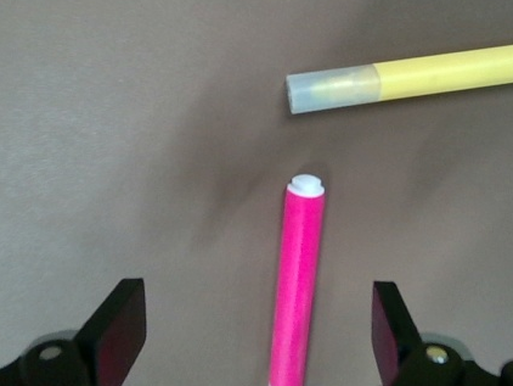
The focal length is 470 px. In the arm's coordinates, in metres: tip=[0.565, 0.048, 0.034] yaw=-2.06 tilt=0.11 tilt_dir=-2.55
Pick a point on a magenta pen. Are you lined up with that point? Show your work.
Magenta pen: at (298, 301)
Going straight down, the gripper lands at: (258, 249)
Gap right in the picture: about 0.018 m
Gap up in the picture: about -0.022 m
Picture right, in the arm's axes = (cos(yaw), sin(yaw)) = (cos(-2.06), sin(-2.06)) = (-0.470, -0.883)
Picture up, in the arm's axes = (-sin(yaw), cos(yaw)) = (0.883, -0.470)
Move = gap right * picture right + gap up * picture up = 0.018 * (-0.470, -0.883) + (-0.022) * (0.883, -0.470) = (-0.028, -0.006) m
New position = tip + move = (0.565, 0.048) + (-0.028, -0.006) = (0.537, 0.042) m
Distance to move = sqrt((-0.028)^2 + (-0.006)^2) = 0.029 m
Lined up (within 0.02 m)? 0.029 >= 0.02, so no
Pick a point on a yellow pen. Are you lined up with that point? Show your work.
Yellow pen: at (446, 73)
Going straight down, the gripper lands at: (258, 249)
Gap right in the picture: about 0.078 m
Gap up in the picture: about 0.075 m
Picture right, in the arm's axes = (cos(yaw), sin(yaw)) = (cos(-2.06), sin(-2.06)) = (-0.470, -0.883)
Picture up, in the arm's axes = (-sin(yaw), cos(yaw)) = (0.883, -0.470)
Move = gap right * picture right + gap up * picture up = 0.078 * (-0.470, -0.883) + 0.075 * (0.883, -0.470) = (0.030, -0.104) m
New position = tip + move = (0.565, 0.048) + (0.030, -0.104) = (0.595, -0.056) m
Distance to move = sqrt(0.030^2 + (-0.104)^2) = 0.108 m
Lined up (within 0.02 m)? 0.108 >= 0.02, so no
